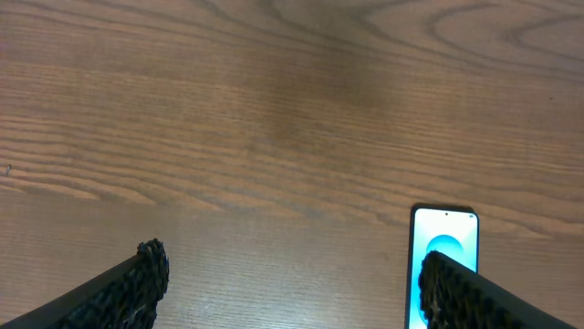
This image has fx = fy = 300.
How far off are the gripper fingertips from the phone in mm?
286 mm
